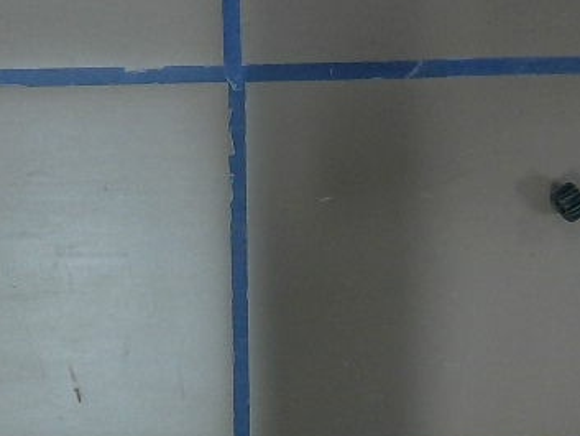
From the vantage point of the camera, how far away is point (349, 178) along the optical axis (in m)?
0.460

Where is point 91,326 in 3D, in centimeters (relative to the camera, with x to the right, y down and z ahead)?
(-12.3, 6.7, 46.1)

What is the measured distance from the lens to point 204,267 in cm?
46.1

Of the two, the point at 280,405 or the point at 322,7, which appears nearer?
the point at 322,7

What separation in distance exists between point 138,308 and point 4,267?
0.280 ft

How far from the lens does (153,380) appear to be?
1.541ft

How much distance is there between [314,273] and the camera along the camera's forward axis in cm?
46.7

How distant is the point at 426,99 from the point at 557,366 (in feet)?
0.616

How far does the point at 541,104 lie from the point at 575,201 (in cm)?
6.0

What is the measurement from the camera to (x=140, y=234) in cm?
45.4

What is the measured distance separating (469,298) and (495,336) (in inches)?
1.20

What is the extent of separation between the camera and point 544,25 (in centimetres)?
45.5

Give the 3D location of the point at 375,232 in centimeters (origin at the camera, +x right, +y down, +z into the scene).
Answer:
(5.1, 0.9, 46.6)

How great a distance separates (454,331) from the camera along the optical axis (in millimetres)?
480

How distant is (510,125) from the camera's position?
462 mm

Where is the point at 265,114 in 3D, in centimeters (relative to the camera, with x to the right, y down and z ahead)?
(-1.5, -6.0, 44.9)

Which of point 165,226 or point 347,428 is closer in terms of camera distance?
point 165,226

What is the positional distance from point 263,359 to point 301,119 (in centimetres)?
14.9

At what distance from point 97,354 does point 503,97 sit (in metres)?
0.288

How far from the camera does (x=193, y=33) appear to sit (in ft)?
1.439
